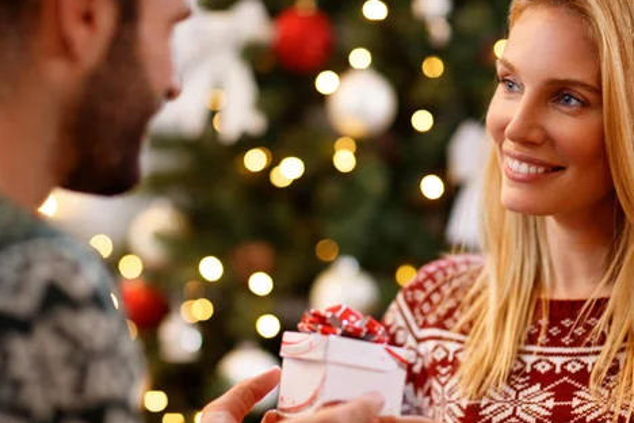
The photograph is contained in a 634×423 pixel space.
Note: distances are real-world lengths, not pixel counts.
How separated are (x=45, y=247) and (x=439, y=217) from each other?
3050 millimetres

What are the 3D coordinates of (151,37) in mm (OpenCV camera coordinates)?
(-164, -172, 1074)

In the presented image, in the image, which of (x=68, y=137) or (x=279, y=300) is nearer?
(x=68, y=137)

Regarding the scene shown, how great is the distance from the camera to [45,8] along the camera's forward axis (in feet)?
3.30

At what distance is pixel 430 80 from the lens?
12.1 ft

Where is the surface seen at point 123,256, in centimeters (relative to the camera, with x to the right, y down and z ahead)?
(-73, 17, 409)

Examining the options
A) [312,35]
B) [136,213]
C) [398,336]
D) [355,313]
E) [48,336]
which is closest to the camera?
[48,336]

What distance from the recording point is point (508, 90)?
184 cm

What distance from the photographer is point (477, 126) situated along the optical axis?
358 centimetres

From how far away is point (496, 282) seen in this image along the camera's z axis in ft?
6.43

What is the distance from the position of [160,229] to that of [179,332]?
375mm

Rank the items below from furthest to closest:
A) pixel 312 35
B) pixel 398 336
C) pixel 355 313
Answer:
pixel 312 35 > pixel 398 336 > pixel 355 313

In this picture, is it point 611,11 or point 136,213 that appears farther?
point 136,213

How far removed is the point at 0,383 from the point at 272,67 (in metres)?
3.09

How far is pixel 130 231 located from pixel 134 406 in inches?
121

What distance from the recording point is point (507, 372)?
182 cm

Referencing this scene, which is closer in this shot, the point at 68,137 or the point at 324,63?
the point at 68,137

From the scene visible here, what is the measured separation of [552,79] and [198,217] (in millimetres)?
2387

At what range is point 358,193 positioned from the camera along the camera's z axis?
3708 millimetres

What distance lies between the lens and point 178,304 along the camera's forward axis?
417cm

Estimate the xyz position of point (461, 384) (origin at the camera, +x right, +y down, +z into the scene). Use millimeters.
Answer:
(250, 299, 1853)

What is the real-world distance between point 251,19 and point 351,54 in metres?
0.37

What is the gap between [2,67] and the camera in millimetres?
981
